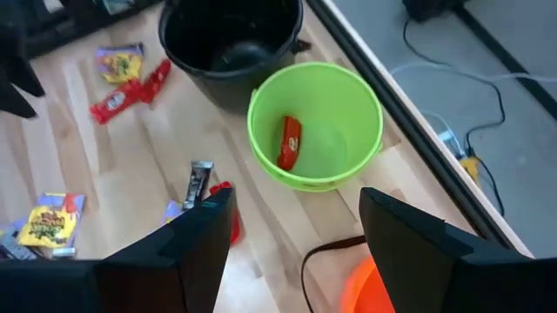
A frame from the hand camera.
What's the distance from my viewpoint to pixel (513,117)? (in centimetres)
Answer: Pixel (513,117) sits 129.8 cm from the camera.
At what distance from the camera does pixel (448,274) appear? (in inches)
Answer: Pixel (448,274) has a depth from the camera of 2.4 in.
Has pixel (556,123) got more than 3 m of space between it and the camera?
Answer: No.
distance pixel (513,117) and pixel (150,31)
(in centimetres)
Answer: Pixel (513,117) and pixel (150,31) are 154.3 cm apart.
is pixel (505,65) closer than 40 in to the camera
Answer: No.
